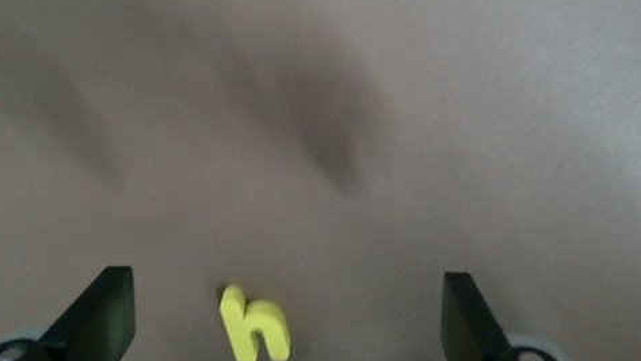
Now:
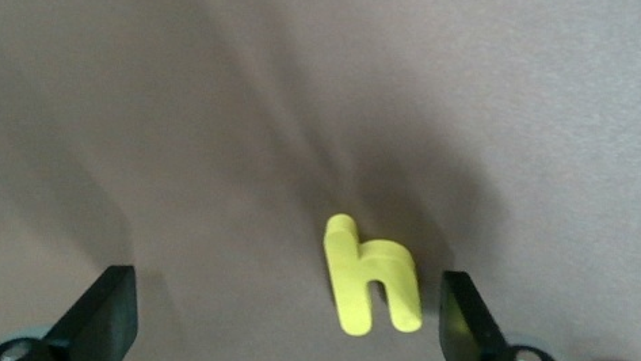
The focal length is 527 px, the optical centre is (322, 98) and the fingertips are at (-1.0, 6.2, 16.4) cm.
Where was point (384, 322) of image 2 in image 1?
[265, 359]
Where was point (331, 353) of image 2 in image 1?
out of view
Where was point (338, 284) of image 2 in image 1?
[231, 333]
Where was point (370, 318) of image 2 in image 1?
[255, 355]
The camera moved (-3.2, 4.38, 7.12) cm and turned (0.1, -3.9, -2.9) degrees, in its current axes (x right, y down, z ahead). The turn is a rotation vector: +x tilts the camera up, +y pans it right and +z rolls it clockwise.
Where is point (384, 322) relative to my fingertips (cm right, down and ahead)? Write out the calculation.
Same point in image 1: (265, 359)
Lens distortion: small
With the camera's turn undone = (265, 359) rotated by (-0.1, 3.9, 2.9) degrees = (288, 356)
Disparity in x = 288 - 384 = -96 px
Pixels from centre = 288 - 322 = -34 px
Depth = (focal length × move right - pixels from centre × move ahead) / disparity = (527 × (-3.2) - (-34) × 7.12) / (-96) = (-1686.4 - (-242.08)) / (-96) = -1444.32 / (-96) = 15.0 cm
Right of the camera = (x - centre x) × depth / focal length = (384 - 322) × 15.0 / 527 = 1.8 cm
Down from the camera = (y - centre y) × depth / focal length = (322 - 98) × 15.0 / 527 = 6.4 cm
Offset = (right, down, depth) - fingertips = (1.8, 6.4, 15.0) - (-1.0, 6.2, 16.4) = (2.8, 0.2, -1.4) cm
Between the fingers? maybe
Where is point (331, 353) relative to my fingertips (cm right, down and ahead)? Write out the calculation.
Same point in image 1: out of view, so can't triangulate
Depth by eye ≈ 16.0 cm
Right of the camera = (x - centre x) × depth / focal length = (331 - 322) × 16.0 / 527 = 0.3 cm
Down from the camera = (y - centre y) × depth / focal length = (353 - 98) × 16.0 / 527 = 7.7 cm
Offset = (right, down, depth) - fingertips = (0.3, 7.7, 16.0) - (-1.0, 6.2, 16.4) = (1.3, 1.5, -0.4) cm
Between the fingers? maybe
